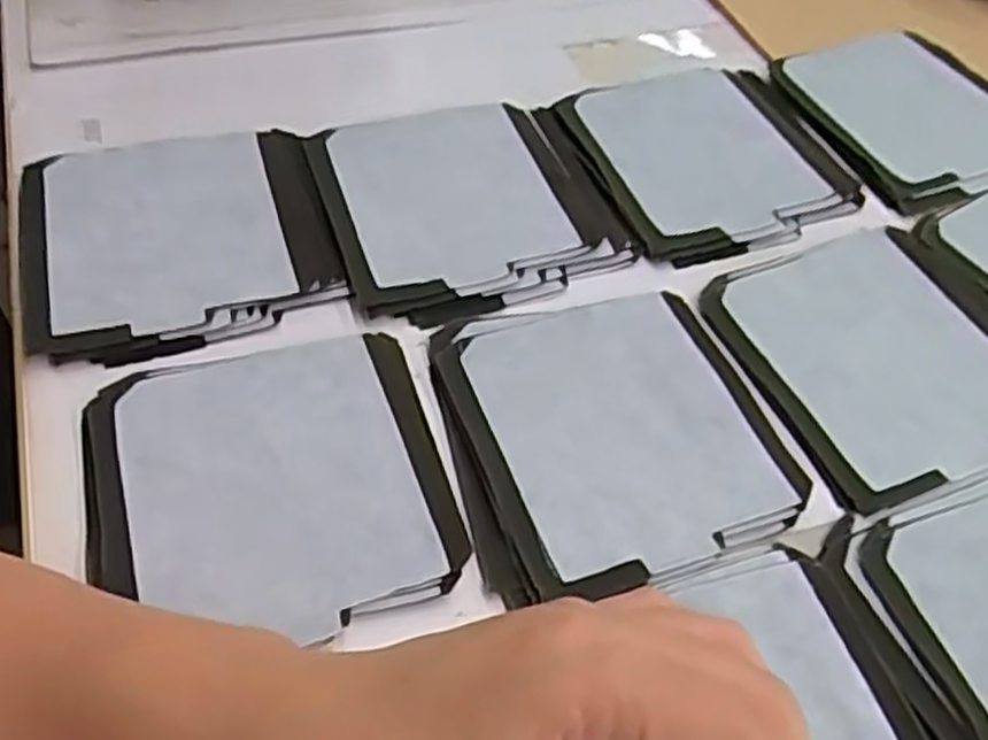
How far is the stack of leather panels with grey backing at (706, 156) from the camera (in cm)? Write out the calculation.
Endpoints: (554, 105), (861, 203)
True span ≈ 18.3 cm
Span in pixels = √((861 − 554)² + (203 − 105)²) = 322 px
Focal length ≈ 890 px
Distance = focal length × true span ÷ span in pixels = 890 × 18.3 ÷ 322 = 50.6 cm
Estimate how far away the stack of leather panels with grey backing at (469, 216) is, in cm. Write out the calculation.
Endpoints: (349, 285), (601, 198)
True span ≈ 13.9 cm
Span in pixels = √((601 − 349)² + (285 − 198)²) = 267 px
Distance = focal length × true span ÷ span in pixels = 890 × 13.9 ÷ 267 = 46.3 cm
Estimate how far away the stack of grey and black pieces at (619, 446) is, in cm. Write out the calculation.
Endpoints: (560, 311), (685, 570)
True span ≈ 12.2 cm
Span in pixels = √((685 − 560)² + (570 − 311)²) = 288 px
Distance = focal length × true span ÷ span in pixels = 890 × 12.2 ÷ 288 = 37.7 cm
